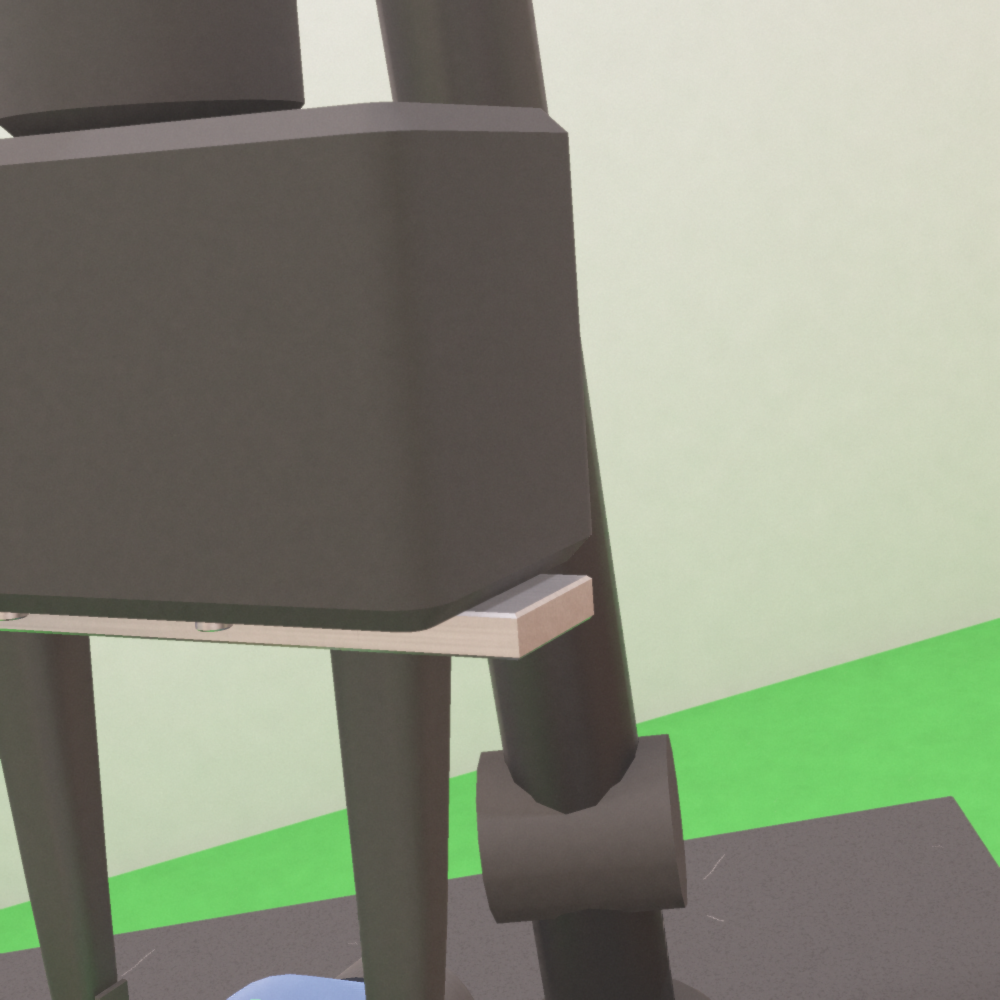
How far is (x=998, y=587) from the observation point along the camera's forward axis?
123.02 inches

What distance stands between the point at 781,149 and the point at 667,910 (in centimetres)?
201.5

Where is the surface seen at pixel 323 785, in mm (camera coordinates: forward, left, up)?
(2807, 274, -443)

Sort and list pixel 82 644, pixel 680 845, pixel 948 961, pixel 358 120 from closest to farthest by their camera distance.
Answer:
pixel 358 120 → pixel 82 644 → pixel 680 845 → pixel 948 961

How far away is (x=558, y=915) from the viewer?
0.761m

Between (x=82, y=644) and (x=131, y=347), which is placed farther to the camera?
(x=82, y=644)

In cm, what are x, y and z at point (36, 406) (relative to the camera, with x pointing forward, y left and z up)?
(23.3, 6.0, 1.2)

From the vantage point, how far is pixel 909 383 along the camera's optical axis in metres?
2.969

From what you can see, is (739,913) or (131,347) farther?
(739,913)

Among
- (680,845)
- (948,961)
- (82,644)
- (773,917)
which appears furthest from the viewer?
(773,917)

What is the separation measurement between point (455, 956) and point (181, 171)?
78.4 cm

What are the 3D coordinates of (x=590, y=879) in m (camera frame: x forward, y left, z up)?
(0.742, -0.037, -0.156)

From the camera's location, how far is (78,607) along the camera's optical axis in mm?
238

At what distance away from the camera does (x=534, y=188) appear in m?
0.236

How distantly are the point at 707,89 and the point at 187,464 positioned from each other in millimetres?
2606

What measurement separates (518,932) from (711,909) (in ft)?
0.338

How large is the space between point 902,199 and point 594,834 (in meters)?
2.312

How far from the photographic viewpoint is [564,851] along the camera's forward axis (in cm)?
74.0

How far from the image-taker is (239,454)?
0.220 meters

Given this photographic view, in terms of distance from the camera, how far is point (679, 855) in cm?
75.8

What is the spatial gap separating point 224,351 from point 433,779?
0.067m

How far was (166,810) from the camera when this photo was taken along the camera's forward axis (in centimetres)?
273.3

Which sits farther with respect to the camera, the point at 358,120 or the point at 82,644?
the point at 82,644
